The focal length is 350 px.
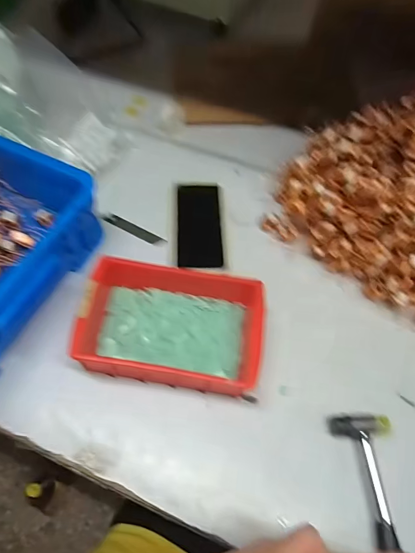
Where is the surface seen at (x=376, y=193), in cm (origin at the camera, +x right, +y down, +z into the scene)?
(19.3, -9.0, 44.1)

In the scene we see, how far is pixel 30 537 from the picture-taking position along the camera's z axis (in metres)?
0.820

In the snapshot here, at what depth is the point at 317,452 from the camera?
36.9cm

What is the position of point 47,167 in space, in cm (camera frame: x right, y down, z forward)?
(-19.8, -13.0, 43.1)

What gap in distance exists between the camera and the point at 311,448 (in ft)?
1.216

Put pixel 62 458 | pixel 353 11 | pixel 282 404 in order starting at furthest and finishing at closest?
pixel 353 11, pixel 282 404, pixel 62 458

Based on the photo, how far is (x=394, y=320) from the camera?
1.564ft

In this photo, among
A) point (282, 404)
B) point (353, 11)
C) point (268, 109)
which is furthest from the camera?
point (353, 11)

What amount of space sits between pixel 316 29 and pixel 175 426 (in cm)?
79.0

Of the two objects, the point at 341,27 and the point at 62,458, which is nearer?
the point at 62,458

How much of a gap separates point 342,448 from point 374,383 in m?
0.098

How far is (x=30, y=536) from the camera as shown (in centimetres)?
82.0

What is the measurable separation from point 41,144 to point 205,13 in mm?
474

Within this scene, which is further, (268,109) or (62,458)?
(268,109)

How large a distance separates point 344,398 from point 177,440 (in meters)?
0.202

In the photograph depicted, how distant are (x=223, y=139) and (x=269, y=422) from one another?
45.7cm

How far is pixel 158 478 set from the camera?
0.336 meters

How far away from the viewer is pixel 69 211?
1.335 feet

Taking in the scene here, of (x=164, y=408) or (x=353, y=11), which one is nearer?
(x=164, y=408)

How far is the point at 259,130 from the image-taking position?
0.612 m

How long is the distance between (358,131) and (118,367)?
442mm

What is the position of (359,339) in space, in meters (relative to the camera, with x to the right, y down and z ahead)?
(0.192, 0.084, 0.454)

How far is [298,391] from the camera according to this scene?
0.405 metres
